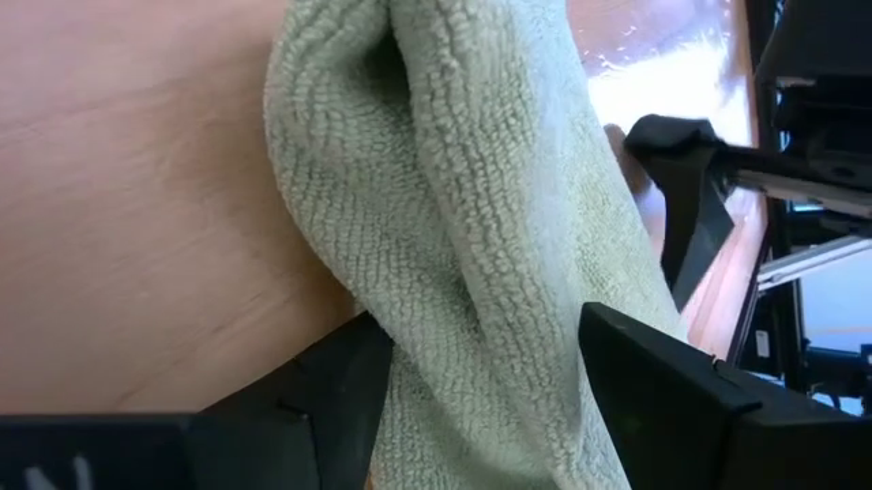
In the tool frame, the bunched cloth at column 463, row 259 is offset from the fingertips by 5 millimetres left, 23 millimetres up and 15 millimetres back.
